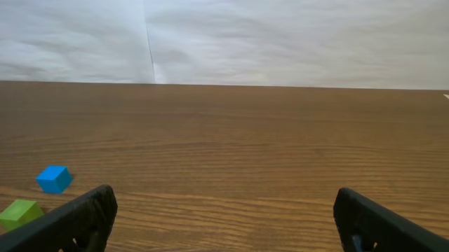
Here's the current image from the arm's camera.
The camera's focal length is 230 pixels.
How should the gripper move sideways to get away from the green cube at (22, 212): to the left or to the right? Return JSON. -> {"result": "right"}
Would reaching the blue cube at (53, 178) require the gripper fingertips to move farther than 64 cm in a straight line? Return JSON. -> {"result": false}
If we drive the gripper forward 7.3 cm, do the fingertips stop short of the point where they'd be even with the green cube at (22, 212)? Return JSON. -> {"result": true}
